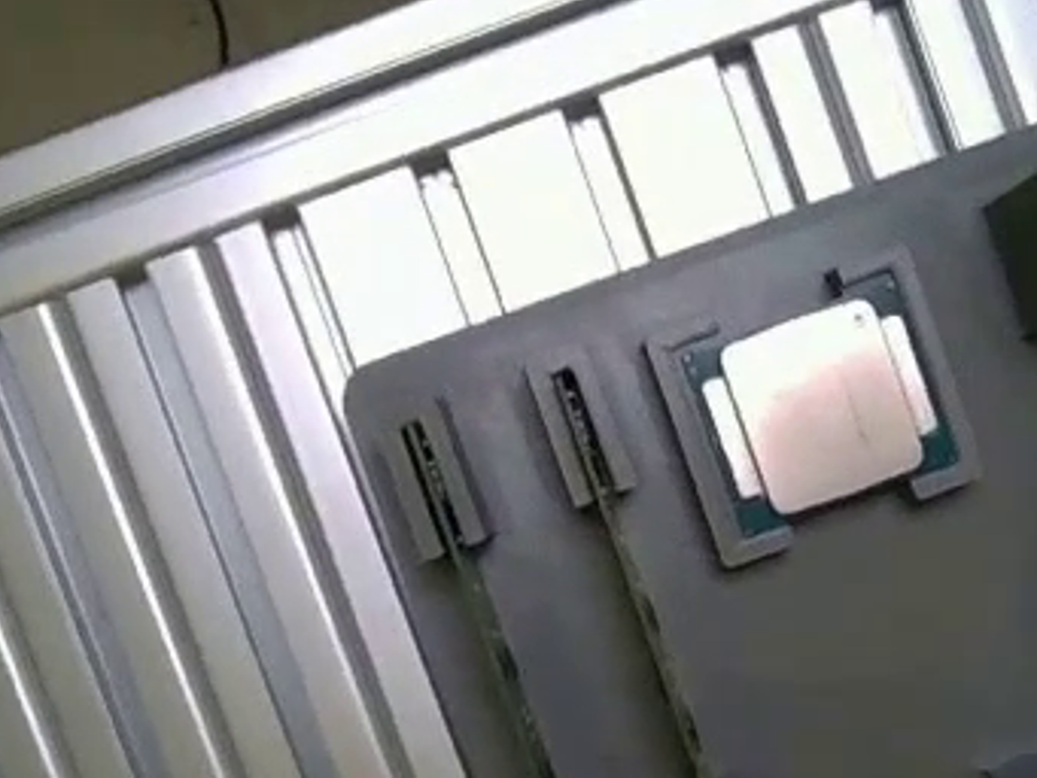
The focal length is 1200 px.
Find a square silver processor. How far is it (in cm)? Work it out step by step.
Position in the image: (816, 384)
Opposite edges: (792, 319), (855, 491)
Size in pixels = √((855 - 792)² + (491 - 319)²) = 183 px
Physical size ≈ 4.2 cm
Distance from the camera = focal length · physical size / size in pixels = 1200 · 4.2 / 183 = 27.5 cm
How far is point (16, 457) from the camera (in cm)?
30.2
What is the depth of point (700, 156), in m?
0.296
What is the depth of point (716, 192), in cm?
29.6
